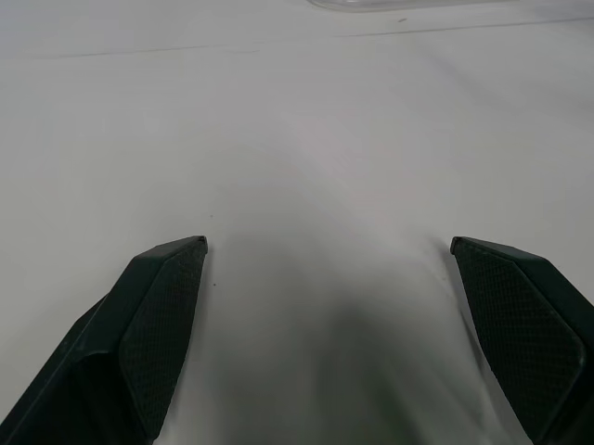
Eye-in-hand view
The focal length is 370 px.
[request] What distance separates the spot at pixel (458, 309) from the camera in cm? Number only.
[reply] 10.0
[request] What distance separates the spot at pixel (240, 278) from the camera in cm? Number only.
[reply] 10.5
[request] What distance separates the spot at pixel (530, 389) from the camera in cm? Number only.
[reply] 6.6
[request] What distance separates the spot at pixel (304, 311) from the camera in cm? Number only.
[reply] 9.8
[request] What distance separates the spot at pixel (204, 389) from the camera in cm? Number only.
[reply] 8.5
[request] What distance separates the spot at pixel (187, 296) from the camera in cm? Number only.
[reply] 8.2
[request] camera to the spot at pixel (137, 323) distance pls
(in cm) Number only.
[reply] 6.1
